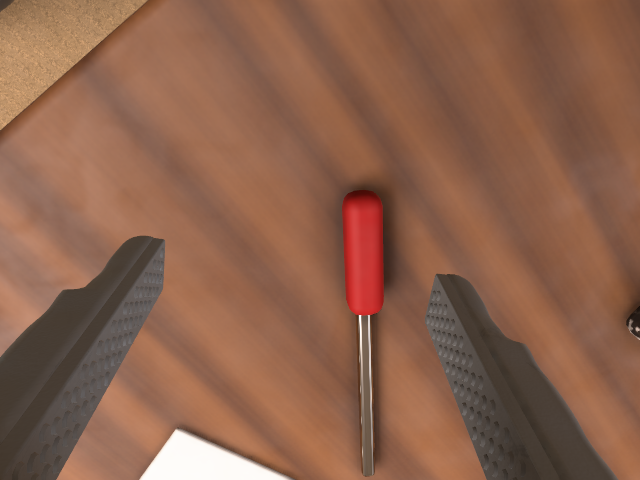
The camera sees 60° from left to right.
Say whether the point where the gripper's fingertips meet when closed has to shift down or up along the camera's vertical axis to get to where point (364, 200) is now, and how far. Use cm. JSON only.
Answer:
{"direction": "up", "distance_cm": 3.3}

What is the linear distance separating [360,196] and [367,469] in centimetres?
19.2

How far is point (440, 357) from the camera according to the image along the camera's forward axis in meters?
0.152

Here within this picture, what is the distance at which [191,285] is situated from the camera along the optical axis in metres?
0.310

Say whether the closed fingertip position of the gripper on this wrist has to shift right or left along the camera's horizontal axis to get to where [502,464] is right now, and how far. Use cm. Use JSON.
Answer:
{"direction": "right", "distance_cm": 4.1}

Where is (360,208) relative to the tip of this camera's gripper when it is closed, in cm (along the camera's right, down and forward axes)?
(2.7, -2.9, 11.5)

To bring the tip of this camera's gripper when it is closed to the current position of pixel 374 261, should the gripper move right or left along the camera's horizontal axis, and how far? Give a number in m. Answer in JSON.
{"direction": "right", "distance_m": 0.036}

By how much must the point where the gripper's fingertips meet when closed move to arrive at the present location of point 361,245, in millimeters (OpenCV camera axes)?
(28, -10, 122)

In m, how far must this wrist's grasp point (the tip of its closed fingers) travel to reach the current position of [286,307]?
0.157

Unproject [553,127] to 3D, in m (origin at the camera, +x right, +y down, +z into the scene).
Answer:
(0.127, -0.061, 0.299)

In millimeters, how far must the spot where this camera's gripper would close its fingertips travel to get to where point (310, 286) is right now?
152

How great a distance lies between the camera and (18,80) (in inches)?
36.79

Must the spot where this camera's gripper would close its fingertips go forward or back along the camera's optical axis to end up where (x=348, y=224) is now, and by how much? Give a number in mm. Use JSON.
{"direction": "forward", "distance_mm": 120}

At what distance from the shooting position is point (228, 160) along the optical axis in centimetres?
28.6

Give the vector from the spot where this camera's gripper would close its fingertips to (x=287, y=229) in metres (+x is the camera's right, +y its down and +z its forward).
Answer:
(-0.012, -0.018, 0.136)

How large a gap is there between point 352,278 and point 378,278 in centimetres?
1.4

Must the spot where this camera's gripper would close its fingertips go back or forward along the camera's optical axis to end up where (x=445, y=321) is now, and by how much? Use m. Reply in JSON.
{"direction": "back", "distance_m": 0.018}

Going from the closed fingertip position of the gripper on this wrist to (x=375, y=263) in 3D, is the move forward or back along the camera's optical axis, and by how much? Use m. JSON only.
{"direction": "forward", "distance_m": 0.127}

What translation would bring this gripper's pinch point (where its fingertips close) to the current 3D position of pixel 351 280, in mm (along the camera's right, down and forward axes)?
(24, 10, 132)

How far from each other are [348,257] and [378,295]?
1.11 inches
